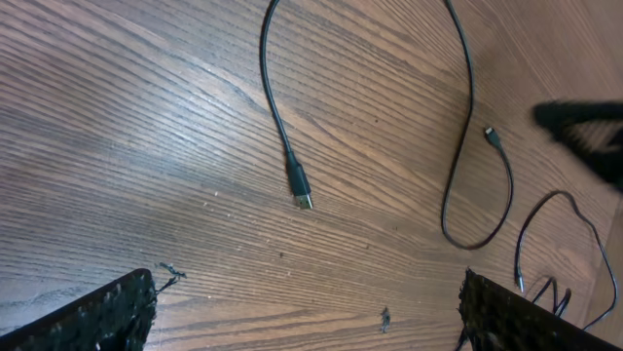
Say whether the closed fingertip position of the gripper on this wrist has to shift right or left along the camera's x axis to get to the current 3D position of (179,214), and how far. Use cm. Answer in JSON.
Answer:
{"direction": "left", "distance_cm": 9.3}

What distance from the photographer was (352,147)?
0.971ft

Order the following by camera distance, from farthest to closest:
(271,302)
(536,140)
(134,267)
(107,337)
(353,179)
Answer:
(536,140) > (353,179) > (271,302) > (134,267) > (107,337)

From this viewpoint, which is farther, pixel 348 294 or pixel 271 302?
pixel 348 294

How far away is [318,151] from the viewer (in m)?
0.277

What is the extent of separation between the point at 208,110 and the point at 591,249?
2.747 ft

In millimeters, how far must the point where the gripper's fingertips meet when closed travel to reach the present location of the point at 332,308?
236

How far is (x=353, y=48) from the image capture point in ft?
0.925

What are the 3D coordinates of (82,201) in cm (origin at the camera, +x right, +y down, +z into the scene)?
(-14.1, 1.5, 19.1)

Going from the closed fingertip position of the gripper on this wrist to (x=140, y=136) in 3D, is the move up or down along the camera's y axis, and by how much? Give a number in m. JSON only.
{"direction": "up", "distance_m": 0.060}

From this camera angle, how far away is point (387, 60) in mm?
304

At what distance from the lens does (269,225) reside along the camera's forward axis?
0.856 ft

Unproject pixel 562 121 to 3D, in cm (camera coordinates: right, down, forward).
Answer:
(21.4, -4.7, 26.8)

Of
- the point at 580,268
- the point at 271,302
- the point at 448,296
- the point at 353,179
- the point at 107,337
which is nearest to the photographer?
the point at 107,337

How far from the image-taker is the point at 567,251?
605mm

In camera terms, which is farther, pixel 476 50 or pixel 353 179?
pixel 476 50

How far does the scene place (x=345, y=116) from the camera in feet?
0.940

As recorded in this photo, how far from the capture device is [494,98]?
1.337ft

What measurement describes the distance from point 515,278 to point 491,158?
225 millimetres

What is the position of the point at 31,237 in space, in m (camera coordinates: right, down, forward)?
(-0.162, 0.035, 0.181)

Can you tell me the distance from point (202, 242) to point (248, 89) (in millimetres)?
119

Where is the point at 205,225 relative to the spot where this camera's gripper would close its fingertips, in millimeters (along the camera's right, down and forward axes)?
(-78, 3, 138)

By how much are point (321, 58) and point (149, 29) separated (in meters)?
0.130

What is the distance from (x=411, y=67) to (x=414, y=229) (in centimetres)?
17.6

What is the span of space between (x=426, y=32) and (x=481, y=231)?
274 mm

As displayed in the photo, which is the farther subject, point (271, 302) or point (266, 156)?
point (271, 302)

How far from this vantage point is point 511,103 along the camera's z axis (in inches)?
16.98
